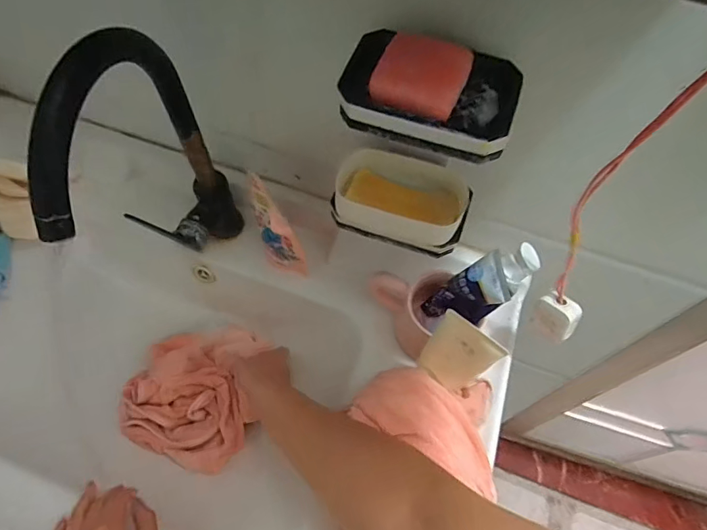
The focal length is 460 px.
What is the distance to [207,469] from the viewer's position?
50.7 cm

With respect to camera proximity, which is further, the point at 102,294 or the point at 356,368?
the point at 102,294

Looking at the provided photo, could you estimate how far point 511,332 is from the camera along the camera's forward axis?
0.557m

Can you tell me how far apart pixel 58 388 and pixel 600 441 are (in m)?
1.181

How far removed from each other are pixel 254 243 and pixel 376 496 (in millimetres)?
373

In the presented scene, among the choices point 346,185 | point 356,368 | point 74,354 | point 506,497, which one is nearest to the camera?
point 346,185

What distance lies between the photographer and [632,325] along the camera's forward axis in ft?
2.055

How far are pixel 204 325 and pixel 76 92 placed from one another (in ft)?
1.268

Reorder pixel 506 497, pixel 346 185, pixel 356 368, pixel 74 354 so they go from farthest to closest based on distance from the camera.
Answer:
pixel 506 497 > pixel 74 354 > pixel 356 368 > pixel 346 185

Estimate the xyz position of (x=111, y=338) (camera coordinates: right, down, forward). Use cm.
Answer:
(-34.6, 10.6, 63.4)

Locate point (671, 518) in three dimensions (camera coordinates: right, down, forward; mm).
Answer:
(747, 599, 1148)

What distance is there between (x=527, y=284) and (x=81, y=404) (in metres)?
0.600

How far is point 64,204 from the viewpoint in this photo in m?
0.293

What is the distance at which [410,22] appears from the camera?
0.497 metres

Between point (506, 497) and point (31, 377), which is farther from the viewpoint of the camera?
point (506, 497)

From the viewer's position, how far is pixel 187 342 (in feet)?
1.925

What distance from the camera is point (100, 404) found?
61.4cm

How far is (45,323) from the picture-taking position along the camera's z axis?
1.908ft

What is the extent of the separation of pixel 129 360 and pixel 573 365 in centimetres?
67.4

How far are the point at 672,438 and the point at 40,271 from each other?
1.165 metres

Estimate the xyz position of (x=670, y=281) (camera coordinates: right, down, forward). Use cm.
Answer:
(34.6, 1.8, 53.4)

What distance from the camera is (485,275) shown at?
45.8 centimetres
